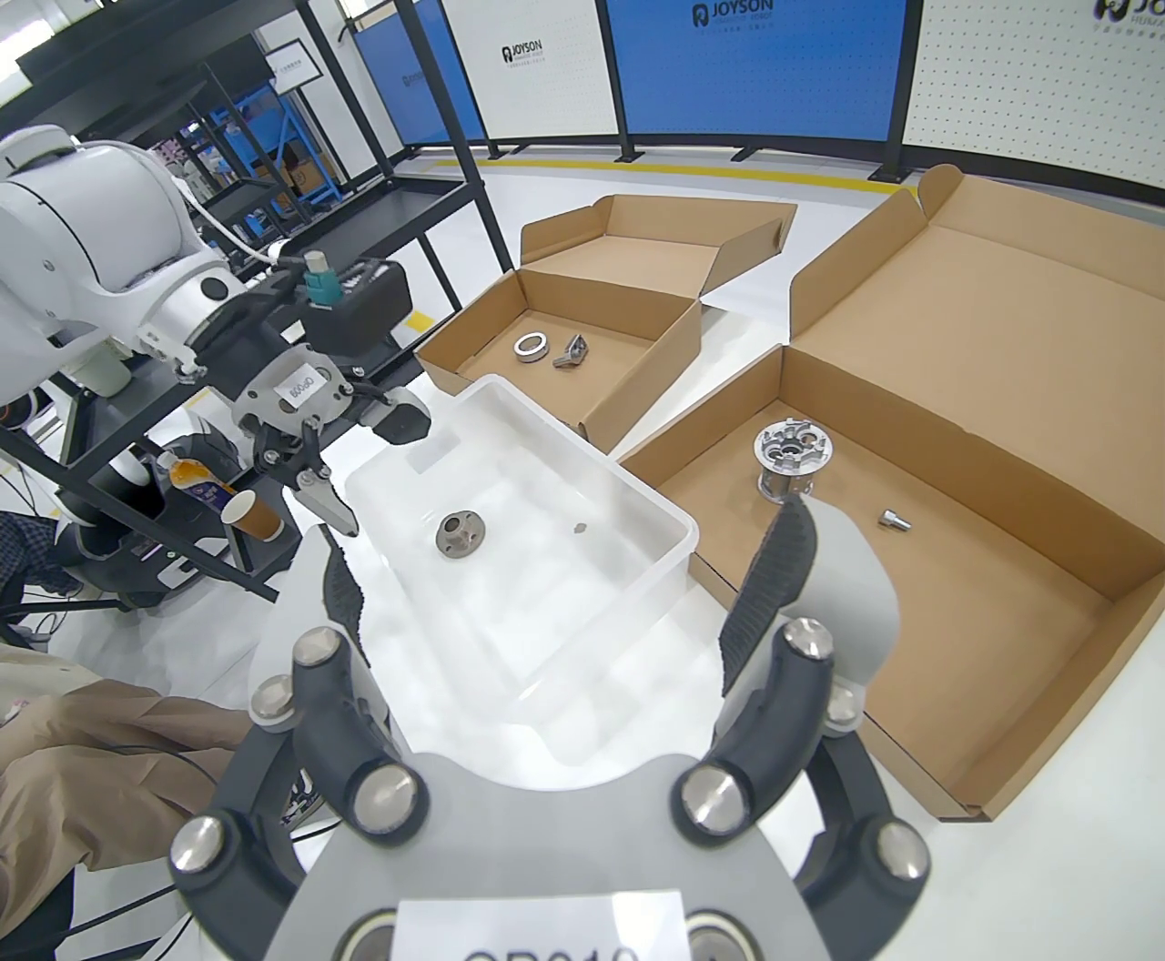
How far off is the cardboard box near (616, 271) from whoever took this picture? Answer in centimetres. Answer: About 58.6 centimetres from the camera.
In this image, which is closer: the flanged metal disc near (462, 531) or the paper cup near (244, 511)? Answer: It's the flanged metal disc.
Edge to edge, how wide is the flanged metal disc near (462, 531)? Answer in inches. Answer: About 2.0 inches, judging by the image.
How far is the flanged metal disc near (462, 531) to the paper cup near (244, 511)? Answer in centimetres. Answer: That's roughly 65.9 centimetres.
